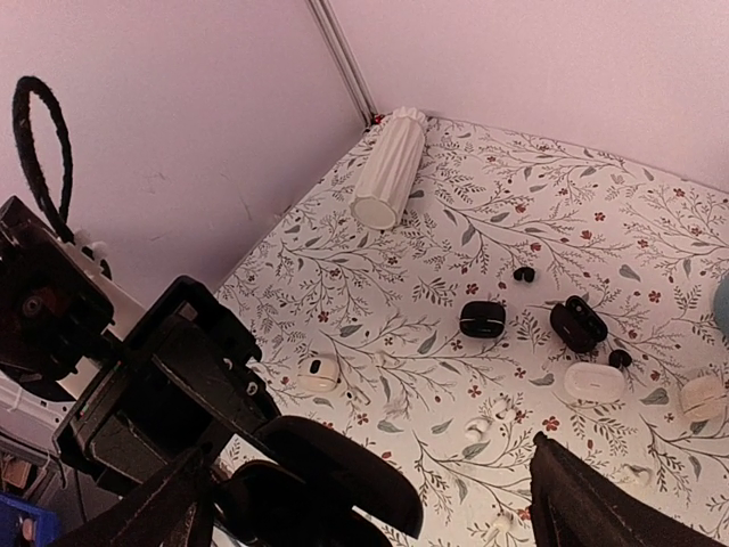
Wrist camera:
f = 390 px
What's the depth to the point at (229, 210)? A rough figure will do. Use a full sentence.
Looking through the camera, the point at (229, 210) is about 71 centimetres away.

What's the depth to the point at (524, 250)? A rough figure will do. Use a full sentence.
Looking through the camera, the point at (524, 250) is about 49 centimetres away.

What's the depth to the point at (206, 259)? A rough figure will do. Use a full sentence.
Looking through the camera, the point at (206, 259) is about 70 centimetres away.

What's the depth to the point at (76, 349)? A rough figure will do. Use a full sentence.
Looking through the camera, the point at (76, 349) is about 10 centimetres away.

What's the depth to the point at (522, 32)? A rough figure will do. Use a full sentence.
Looking through the camera, the point at (522, 32) is about 47 centimetres away.

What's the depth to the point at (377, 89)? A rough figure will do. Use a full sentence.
Looking through the camera, the point at (377, 89) is about 79 centimetres away.

